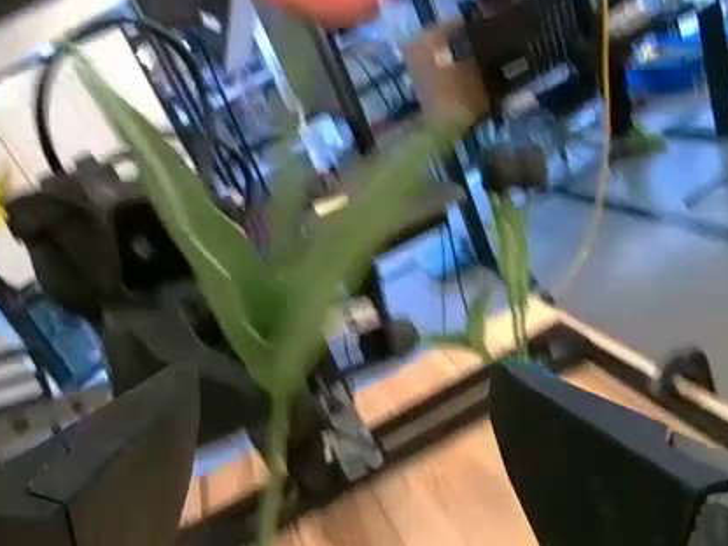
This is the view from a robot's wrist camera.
In the wrist camera image, pointing straight at the stem at <280, 399> requires the gripper to move down.
From the viewpoint of this photo, the stem at <280, 399> is 165 millimetres away.
Lining my fingers up with the stem at <280, 399> takes a sideways move of 16 millimetres left.
